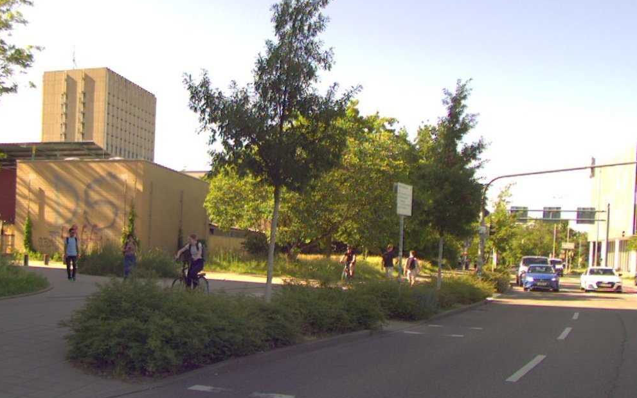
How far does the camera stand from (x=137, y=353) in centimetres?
726

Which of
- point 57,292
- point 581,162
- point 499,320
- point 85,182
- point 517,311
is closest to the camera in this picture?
point 57,292

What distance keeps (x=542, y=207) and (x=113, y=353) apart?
73.7 metres

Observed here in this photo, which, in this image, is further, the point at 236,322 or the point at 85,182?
the point at 85,182

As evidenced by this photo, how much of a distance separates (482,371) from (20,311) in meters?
8.04

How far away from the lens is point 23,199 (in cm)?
3546

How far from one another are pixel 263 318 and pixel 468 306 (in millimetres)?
13252

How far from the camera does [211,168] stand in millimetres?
11540

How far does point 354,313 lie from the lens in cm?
1248

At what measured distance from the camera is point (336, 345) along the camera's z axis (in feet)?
35.6

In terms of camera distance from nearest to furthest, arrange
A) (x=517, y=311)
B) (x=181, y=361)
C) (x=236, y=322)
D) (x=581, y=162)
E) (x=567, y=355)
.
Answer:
(x=181, y=361)
(x=236, y=322)
(x=567, y=355)
(x=517, y=311)
(x=581, y=162)

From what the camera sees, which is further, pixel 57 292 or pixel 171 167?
pixel 171 167

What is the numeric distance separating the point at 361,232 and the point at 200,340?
74.7 ft

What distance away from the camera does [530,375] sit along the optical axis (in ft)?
29.0

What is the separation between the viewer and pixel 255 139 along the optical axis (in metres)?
10.3

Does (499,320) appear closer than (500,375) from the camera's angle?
No

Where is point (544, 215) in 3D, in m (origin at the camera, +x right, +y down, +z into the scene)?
(24.21, 1.93, 76.18)

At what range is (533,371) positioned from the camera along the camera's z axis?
30.2 ft

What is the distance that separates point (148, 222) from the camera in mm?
34884

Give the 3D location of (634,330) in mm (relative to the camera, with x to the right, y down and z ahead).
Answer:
(7076, 2928, 16016)

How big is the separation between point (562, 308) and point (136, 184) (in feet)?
71.7

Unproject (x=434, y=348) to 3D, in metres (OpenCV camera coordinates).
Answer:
(1.91, 2.42, 11.08)

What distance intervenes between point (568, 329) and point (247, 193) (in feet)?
56.9
